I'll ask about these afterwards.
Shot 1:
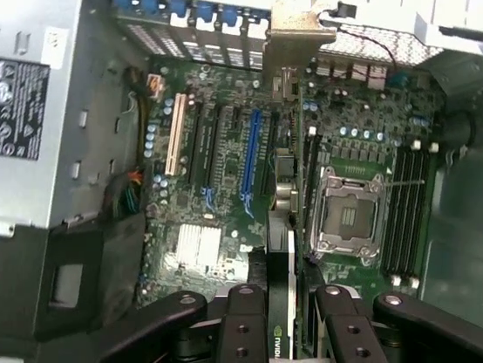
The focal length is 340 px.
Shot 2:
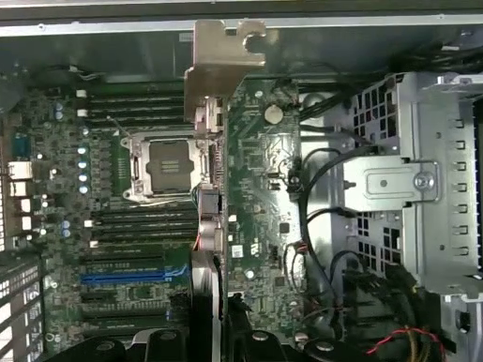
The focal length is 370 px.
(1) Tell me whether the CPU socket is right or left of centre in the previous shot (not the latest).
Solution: right
